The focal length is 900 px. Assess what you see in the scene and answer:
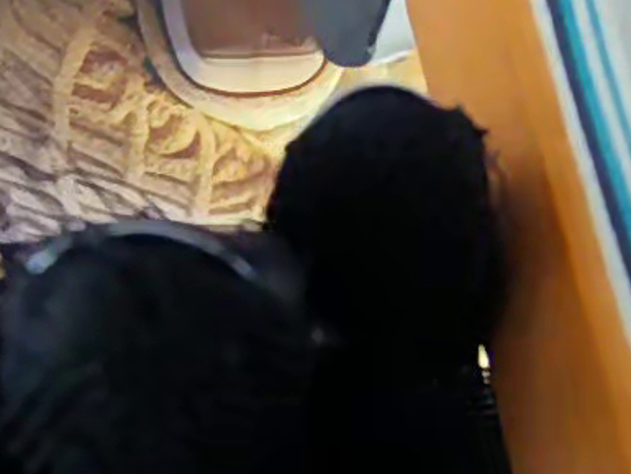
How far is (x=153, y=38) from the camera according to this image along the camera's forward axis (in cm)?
55.6

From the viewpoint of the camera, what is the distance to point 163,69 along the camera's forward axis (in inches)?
21.69

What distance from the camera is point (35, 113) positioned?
521 millimetres

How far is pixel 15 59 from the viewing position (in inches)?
20.61

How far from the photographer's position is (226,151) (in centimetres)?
55.4

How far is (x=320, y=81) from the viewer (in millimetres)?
582

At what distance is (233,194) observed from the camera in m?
0.553

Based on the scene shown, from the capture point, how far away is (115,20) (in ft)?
1.807
